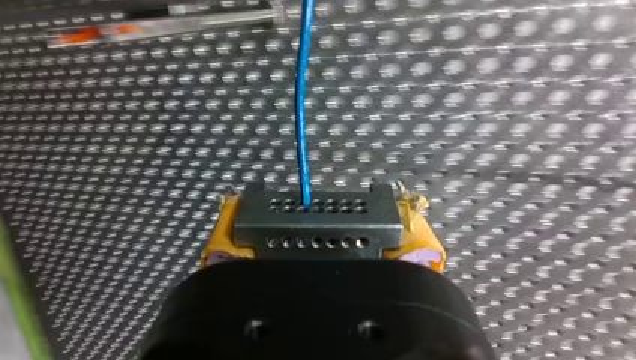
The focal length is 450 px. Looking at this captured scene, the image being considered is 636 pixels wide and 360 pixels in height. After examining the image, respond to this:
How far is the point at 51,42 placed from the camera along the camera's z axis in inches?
15.15

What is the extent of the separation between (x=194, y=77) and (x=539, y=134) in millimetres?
250

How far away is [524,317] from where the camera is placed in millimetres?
333

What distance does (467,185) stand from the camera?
309 millimetres

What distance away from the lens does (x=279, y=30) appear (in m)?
0.31

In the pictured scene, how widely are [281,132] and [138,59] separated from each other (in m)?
0.13

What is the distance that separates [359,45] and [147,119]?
0.19m

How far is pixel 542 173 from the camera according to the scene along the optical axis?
0.949 feet

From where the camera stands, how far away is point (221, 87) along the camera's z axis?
13.61 inches

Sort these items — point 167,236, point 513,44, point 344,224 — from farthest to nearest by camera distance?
point 167,236 > point 513,44 > point 344,224

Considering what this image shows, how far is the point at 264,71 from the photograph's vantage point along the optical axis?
32.8 cm

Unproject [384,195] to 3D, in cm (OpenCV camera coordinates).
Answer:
(2.0, 0.3, 12.8)

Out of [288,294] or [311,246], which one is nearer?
[288,294]

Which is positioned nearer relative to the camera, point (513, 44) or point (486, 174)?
point (513, 44)

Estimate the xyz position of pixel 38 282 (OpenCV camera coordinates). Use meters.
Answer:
(-0.333, 0.117, 0.540)

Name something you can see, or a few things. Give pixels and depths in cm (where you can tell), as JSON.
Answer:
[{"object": "dark connector", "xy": [315, 218], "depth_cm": 11.9}, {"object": "blue cable", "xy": [300, 96]}]

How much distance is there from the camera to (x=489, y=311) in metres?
0.34

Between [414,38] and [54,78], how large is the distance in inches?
12.46
